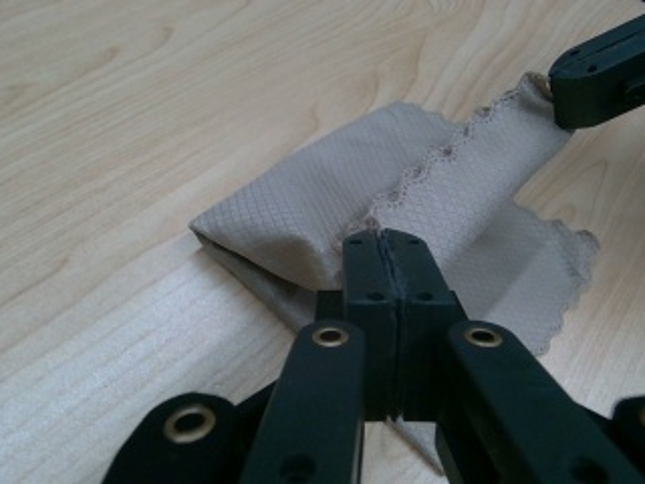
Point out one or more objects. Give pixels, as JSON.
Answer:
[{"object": "cloth", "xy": [353, 198]}]

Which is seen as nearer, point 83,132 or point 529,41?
point 83,132

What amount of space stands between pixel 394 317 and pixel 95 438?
106 millimetres

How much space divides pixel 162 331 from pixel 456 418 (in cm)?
11.4

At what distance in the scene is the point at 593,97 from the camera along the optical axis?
0.14m

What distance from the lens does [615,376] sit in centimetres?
16.7

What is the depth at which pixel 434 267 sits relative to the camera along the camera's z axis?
0.09m

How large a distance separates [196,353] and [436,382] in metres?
0.10

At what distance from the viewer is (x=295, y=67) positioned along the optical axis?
9.60 inches

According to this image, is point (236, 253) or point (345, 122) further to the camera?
point (345, 122)

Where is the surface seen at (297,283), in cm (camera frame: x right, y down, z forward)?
(-0.9, 1.4, 15.2)

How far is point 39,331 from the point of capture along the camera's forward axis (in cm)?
14.7

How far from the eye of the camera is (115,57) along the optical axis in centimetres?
22.7

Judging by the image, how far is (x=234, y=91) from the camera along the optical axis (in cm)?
22.6

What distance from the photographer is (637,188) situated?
9.07 inches

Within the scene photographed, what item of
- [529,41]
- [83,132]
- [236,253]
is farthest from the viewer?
[529,41]

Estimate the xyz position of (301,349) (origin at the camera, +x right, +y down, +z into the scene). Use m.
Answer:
(-0.003, 0.017, 0.070)

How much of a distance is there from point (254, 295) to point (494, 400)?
0.392ft
